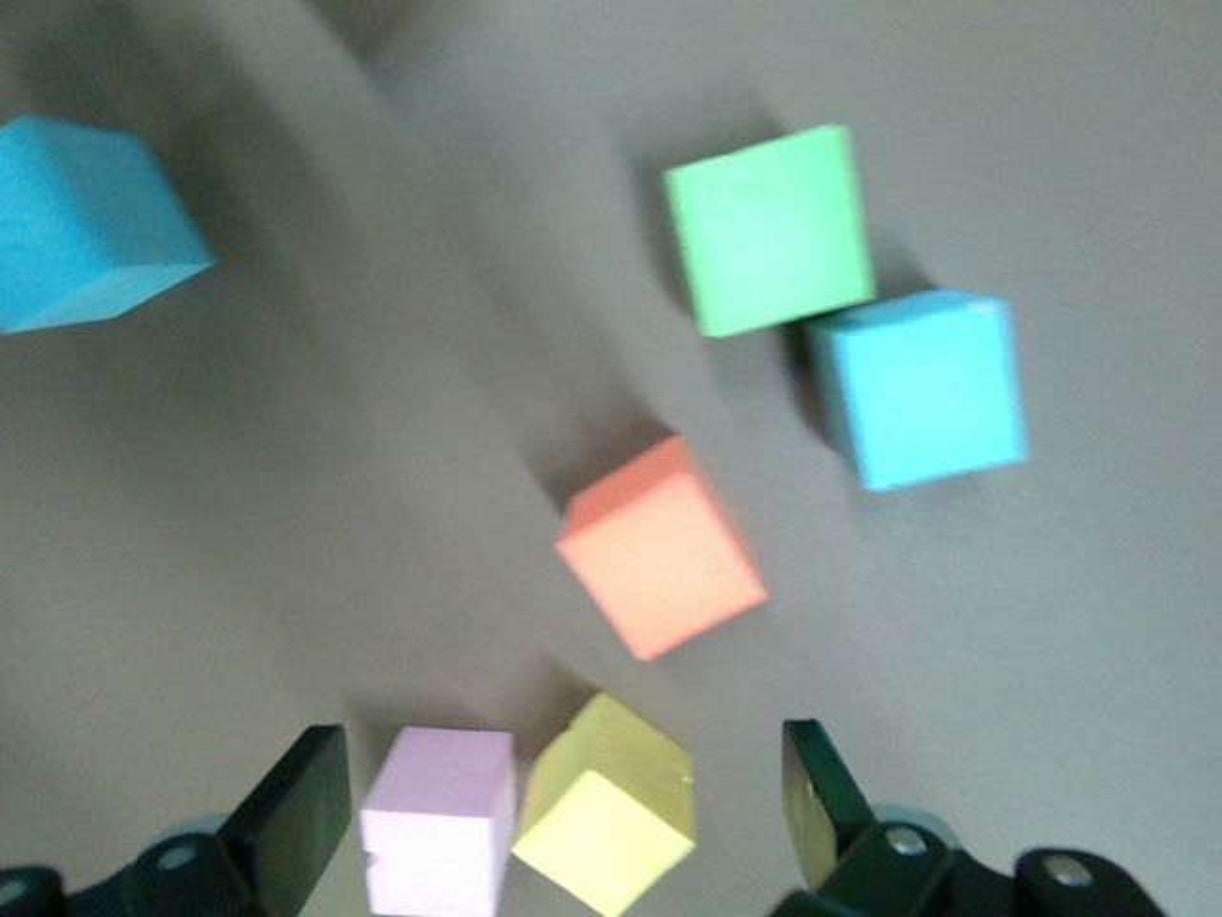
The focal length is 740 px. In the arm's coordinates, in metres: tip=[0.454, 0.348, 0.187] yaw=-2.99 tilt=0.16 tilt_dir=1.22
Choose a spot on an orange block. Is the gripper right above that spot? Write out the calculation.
Orange block: at (652, 545)
Going straight down, the gripper lands at: (610, 528)
Error right in the image ≈ 0.016 m
Error up in the image ≈ -0.007 m
Image right, in the arm's axes = (cos(yaw), sin(yaw)) = (cos(-2.99), sin(-2.99)) = (-0.989, -0.151)
Image up, in the arm's axes = (-sin(yaw), cos(yaw)) = (0.151, -0.989)
Move = error right × image right + error up × image up = 0.016 × (-0.989, -0.151) + (-0.007) × (0.151, -0.989) = (-0.017, 0.005) m
Target = tip + move = (0.454, 0.348) + (-0.017, 0.005) = (0.437, 0.353) m
Length of the move = √((-0.017)² + 0.005²) = 0.018 m
Lined up (within 0.02 m)? 0.018 < 0.02, so yes
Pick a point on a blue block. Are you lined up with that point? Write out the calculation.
Blue block: at (100, 237)
Going straight down, the gripper lands at: (610, 528)
Error right in the image ≈ -0.189 m
Error up in the image ≈ 0.112 m
Image right, in the arm's axes = (cos(yaw), sin(yaw)) = (cos(-2.99), sin(-2.99)) = (-0.989, -0.151)
Image up, in the arm's axes = (-sin(yaw), cos(yaw)) = (0.151, -0.989)
Move = error right × image right + error up × image up = -0.189 × (-0.989, -0.151) + 0.112 × (0.151, -0.989) = (0.204, -0.082) m
Target = tip + move = (0.454, 0.348) + (0.204, -0.082) = (0.658, 0.266) m
Length of the move = √(0.204² + (-0.082)²) = 0.220 m
Lined up (within 0.02 m)? 0.220 ≥ 0.02, so no
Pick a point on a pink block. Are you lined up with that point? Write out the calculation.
Pink block: at (440, 810)
Going straight down, the gripper lands at: (610, 528)
Error right in the image ≈ -0.078 m
Error up in the image ≈ -0.135 m
Image right, in the arm's axes = (cos(yaw), sin(yaw)) = (cos(-2.99), sin(-2.99)) = (-0.989, -0.151)
Image up, in the arm's axes = (-sin(yaw), cos(yaw)) = (0.151, -0.989)
Move = error right × image right + error up × image up = -0.078 × (-0.989, -0.151) + (-0.135) × (0.151, -0.989) = (0.057, 0.145) m
Target = tip + move = (0.454, 0.348) + (0.057, 0.145) = (0.511, 0.493) m
Length of the move = √(0.057² + 0.145²) = 0.156 m
Lined up (within 0.02 m)? 0.156 ≥ 0.02, so no
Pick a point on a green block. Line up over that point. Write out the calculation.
Green block: at (770, 228)
Going straight down, the gripper lands at: (610, 528)
Error right in the image ≈ 0.057 m
Error up in the image ≈ 0.113 m
Image right, in the arm's axes = (cos(yaw), sin(yaw)) = (cos(-2.99), sin(-2.99)) = (-0.989, -0.151)
Image up, in the arm's axes = (-sin(yaw), cos(yaw)) = (0.151, -0.989)
Move = error right × image right + error up × image up = 0.057 × (-0.989, -0.151) + 0.113 × (0.151, -0.989) = (-0.039, -0.120) m
Target = tip + move = (0.454, 0.348) + (-0.039, -0.120) = (0.415, 0.228) m
Length of the move = √((-0.039)² + (-0.120)²) = 0.126 m
Lined up before moving (within 0.02 m)? 0.126 ≥ 0.02, so no
